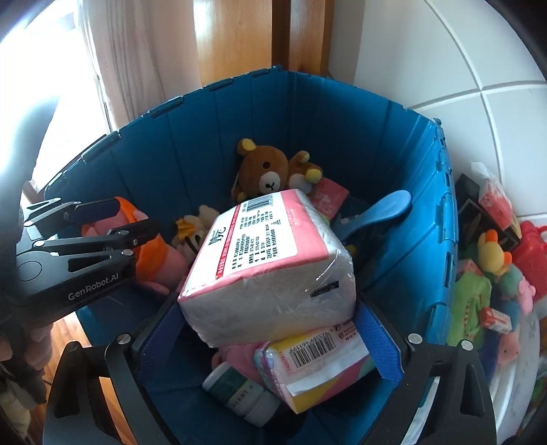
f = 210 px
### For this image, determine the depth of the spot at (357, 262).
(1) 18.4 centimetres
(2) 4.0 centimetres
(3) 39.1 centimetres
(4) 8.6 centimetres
3

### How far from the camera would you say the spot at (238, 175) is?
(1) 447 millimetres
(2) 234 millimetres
1

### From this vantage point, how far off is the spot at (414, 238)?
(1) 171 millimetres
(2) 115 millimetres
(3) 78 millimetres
1

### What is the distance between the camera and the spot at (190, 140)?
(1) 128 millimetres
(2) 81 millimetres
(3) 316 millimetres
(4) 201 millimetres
3

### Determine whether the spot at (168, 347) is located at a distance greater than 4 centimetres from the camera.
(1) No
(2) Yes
2

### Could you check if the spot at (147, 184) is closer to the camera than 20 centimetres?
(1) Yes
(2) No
2

